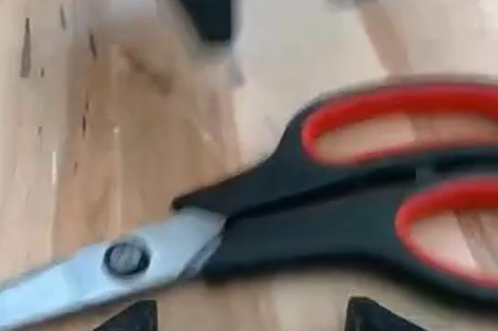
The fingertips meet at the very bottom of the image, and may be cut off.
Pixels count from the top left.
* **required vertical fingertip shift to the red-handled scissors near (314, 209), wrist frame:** 1.9 cm up
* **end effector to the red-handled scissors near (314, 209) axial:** 2.2 cm
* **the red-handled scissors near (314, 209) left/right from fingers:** 1.6 cm right
